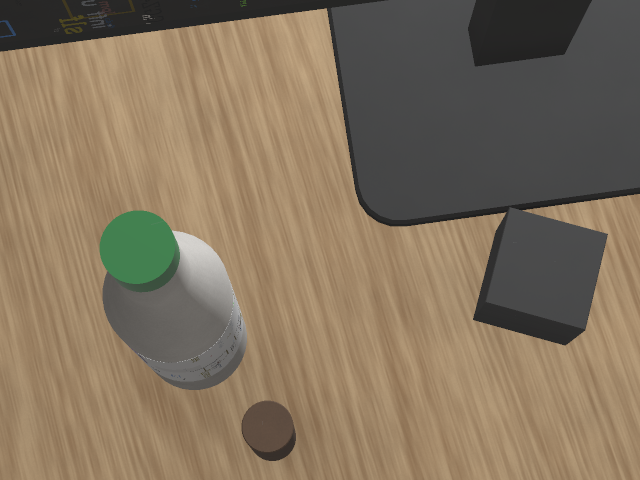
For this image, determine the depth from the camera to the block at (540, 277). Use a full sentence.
Looking through the camera, the block at (540, 277) is about 0.659 meters away.
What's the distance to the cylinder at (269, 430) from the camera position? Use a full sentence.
Judging by eye, the cylinder at (269, 430) is 0.625 meters from the camera.
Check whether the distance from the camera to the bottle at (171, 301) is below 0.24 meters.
no
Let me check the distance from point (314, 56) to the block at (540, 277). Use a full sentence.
The actual distance between point (314, 56) and the block at (540, 277) is close to 0.202 meters.
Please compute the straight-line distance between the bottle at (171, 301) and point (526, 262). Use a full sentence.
The bottle at (171, 301) and point (526, 262) sit about 0.223 meters from each other.
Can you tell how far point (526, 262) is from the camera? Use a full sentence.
The photo places point (526, 262) at a depth of 0.661 meters.
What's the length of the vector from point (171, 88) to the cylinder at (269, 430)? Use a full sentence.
The direct distance between point (171, 88) and the cylinder at (269, 430) works out to 0.233 meters.
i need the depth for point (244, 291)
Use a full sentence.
Measured from the camera, point (244, 291) is 0.714 meters away.
